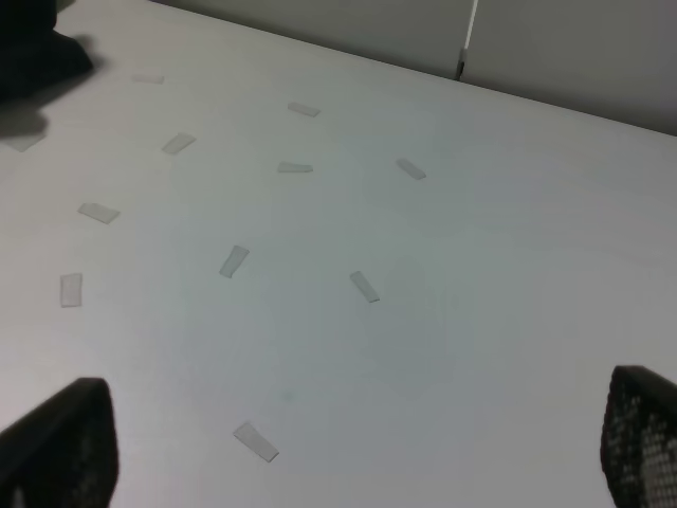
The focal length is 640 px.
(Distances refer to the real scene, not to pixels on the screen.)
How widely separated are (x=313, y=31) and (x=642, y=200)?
392 mm

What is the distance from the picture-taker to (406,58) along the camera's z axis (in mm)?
708

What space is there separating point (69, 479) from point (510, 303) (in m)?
0.419

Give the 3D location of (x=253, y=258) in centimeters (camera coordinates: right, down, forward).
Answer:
(-6.8, 0.3, 50.2)

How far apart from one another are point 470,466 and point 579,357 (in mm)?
122

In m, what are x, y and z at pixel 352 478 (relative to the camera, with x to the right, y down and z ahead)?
(0.007, 0.135, 0.389)

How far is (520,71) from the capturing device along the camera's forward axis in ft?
2.202

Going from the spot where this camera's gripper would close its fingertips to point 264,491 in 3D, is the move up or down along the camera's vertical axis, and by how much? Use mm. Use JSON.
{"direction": "down", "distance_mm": 109}

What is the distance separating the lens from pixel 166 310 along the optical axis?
0.463 m

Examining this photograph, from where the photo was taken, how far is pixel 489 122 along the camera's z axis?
0.647 meters

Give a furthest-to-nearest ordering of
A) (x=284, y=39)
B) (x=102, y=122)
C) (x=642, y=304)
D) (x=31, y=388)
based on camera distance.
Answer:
(x=284, y=39) → (x=102, y=122) → (x=642, y=304) → (x=31, y=388)

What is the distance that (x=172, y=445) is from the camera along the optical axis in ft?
1.300

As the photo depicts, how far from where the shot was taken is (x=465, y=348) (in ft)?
1.507

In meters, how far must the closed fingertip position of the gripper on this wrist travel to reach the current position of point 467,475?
0.304

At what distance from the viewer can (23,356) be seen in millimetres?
430

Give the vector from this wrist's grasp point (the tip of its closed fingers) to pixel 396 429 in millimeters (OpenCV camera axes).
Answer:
(33, 82, 293)

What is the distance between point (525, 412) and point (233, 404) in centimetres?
19.1

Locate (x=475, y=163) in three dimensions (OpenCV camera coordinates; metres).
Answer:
(0.125, -0.085, 0.602)

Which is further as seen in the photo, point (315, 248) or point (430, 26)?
point (430, 26)

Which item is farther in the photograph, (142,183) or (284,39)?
(284,39)

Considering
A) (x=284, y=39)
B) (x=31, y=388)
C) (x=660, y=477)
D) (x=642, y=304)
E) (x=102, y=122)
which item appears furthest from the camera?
(x=284, y=39)

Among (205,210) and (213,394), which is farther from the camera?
(205,210)

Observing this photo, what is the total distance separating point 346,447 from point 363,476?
0.069 feet

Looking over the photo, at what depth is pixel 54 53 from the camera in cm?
62.8

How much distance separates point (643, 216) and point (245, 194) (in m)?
0.346

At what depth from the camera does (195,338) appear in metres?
0.449

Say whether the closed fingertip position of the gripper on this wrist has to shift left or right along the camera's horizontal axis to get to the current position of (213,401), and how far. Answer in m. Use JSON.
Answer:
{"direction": "left", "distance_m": 0.085}
